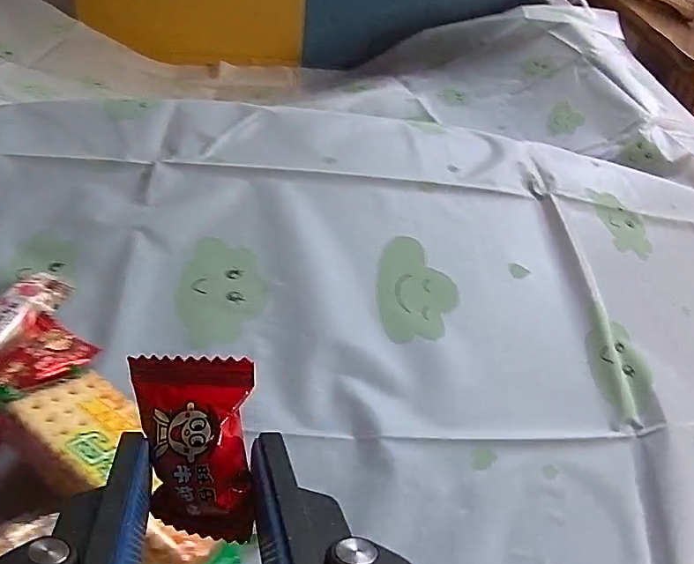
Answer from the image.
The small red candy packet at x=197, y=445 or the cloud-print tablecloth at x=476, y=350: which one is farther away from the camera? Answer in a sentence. The farther one is the cloud-print tablecloth.
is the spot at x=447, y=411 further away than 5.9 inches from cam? yes
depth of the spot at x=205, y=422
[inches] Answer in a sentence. It's roughly 4.1 inches from the lens.
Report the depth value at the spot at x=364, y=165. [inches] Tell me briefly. Estimated at 13.3 inches.
